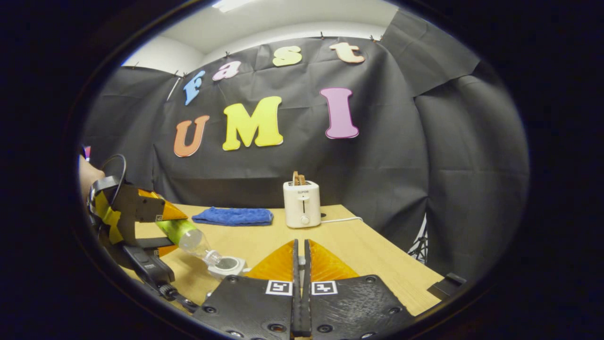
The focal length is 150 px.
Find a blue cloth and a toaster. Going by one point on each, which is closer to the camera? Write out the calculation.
Blue cloth: at (233, 216), depth ≈ 56.6 cm
Toaster: at (302, 204), depth ≈ 50.1 cm
Depths: 50.1 < 56.6
Closer: toaster
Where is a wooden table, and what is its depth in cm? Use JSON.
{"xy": [378, 264], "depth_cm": 24.3}
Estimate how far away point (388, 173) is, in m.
0.660
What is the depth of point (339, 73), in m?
0.696
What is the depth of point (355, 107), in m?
0.671
